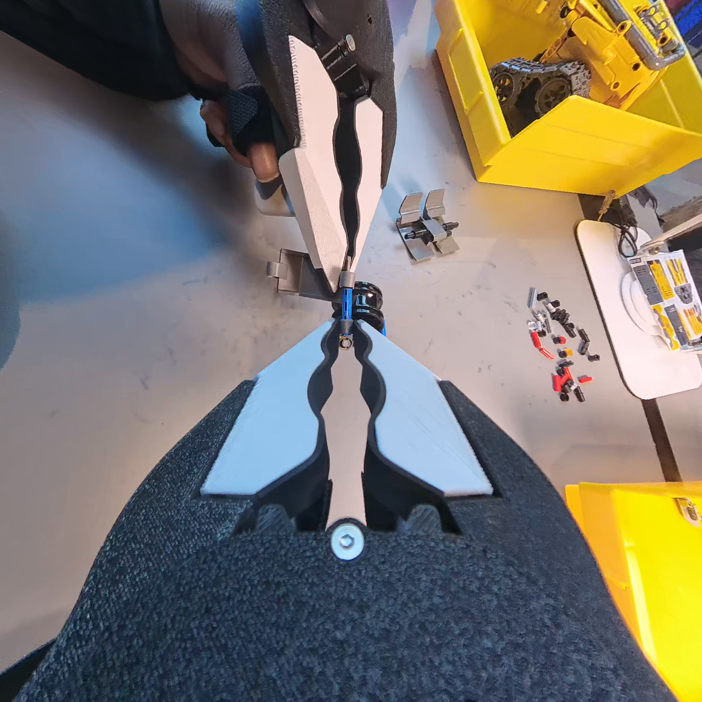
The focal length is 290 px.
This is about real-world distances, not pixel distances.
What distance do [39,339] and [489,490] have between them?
8.98 inches

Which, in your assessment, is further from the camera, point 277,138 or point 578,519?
point 578,519

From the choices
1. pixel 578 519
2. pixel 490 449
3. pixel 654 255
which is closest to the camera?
pixel 490 449

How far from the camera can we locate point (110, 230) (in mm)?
187

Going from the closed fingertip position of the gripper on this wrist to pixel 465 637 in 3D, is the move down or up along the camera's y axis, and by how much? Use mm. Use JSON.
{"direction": "down", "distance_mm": 55}

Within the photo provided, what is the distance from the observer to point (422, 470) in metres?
0.068

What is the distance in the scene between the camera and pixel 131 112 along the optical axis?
0.209m

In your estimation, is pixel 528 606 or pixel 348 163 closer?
pixel 528 606

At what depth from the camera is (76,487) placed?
0.505 feet

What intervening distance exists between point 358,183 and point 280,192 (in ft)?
0.134

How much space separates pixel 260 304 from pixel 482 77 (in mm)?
306

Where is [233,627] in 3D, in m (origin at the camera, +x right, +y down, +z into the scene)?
(-0.017, 0.039, 0.042)

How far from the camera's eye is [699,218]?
12.61 inches

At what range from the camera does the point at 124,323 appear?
0.585 feet

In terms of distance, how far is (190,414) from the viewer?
17.9 centimetres

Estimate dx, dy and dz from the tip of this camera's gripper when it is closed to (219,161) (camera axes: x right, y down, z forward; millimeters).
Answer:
(-100, -130, 72)

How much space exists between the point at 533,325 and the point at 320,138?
269 mm

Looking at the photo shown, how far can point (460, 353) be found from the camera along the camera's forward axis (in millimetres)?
261

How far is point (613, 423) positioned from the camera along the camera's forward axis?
308 mm

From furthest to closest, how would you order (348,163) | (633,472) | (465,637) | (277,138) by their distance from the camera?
(633,472) > (348,163) > (277,138) > (465,637)

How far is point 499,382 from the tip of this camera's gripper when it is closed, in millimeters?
184

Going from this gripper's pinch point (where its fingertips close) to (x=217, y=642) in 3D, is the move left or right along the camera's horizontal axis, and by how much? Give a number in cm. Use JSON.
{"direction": "left", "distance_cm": 1.8}

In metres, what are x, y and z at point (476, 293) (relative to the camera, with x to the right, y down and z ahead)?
(0.122, -0.056, 0.285)

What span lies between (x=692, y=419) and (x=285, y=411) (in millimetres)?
519

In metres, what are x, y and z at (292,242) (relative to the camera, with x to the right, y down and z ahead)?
(-0.045, -0.085, 0.230)

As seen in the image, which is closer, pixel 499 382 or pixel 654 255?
pixel 499 382

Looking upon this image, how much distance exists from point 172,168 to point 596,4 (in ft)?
1.284
